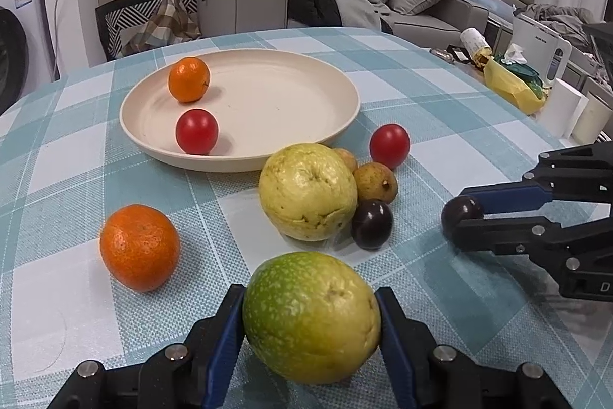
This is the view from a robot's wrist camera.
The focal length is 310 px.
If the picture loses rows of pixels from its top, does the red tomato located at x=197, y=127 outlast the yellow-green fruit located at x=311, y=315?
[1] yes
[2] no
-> 2
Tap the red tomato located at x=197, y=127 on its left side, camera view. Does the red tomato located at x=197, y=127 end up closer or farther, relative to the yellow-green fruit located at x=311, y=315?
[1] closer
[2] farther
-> 1
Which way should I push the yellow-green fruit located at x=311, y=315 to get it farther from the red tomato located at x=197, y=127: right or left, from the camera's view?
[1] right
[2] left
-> 1
